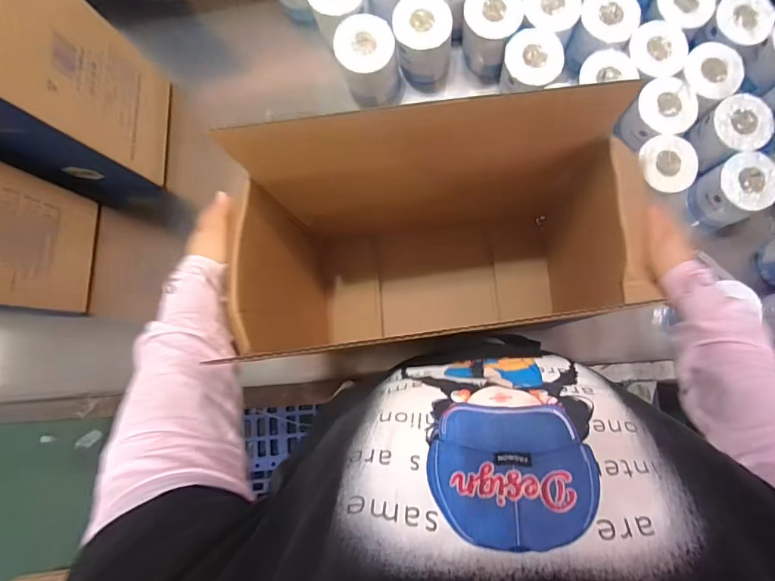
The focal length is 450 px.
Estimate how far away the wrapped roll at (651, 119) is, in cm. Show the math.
Edge pixels: (688, 86), (629, 148)
Actual size ≈ 15.1 cm
Apparent size = sqrt((688 - 629)^2 + (148 - 86)^2) = 86 px
Distance from the camera = focal length * actual size / apparent size = 450 * 15.1 / 86 = 79.0 cm
